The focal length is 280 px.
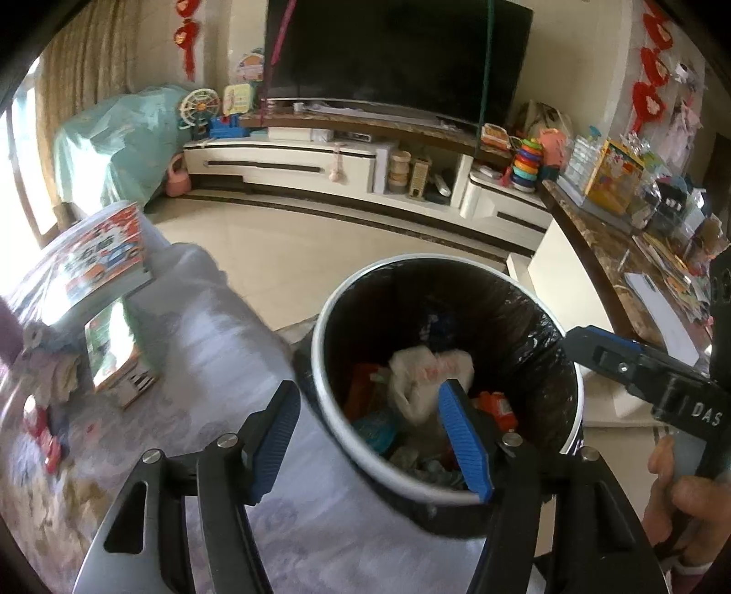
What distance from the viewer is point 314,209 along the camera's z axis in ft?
4.274

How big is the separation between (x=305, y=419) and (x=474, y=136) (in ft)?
4.258

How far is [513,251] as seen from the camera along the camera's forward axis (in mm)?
1220

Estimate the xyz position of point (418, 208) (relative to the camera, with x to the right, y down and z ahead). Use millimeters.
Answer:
(214, -466, 1214)

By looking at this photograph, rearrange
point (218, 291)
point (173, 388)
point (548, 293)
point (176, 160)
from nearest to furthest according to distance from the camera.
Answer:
point (173, 388) < point (218, 291) < point (548, 293) < point (176, 160)

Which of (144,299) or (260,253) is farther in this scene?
(260,253)

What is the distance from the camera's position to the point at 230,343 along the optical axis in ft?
0.642

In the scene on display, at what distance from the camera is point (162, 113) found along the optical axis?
3.001ft

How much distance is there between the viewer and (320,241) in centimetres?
114.0

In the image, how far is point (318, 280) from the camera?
0.992m

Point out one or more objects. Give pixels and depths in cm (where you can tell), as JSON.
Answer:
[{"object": "white bag", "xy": [430, 370]}, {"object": "trash bin", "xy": [320, 366], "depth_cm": 16.7}]

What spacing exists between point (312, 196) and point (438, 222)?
62.3 cm

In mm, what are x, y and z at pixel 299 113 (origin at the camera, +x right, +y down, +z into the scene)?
(-320, -912, 1058)

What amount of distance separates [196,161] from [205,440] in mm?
1685

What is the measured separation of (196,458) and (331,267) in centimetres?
99.5

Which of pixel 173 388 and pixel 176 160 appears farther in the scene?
pixel 176 160

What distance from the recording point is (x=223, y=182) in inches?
53.87

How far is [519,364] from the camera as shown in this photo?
0.844 ft
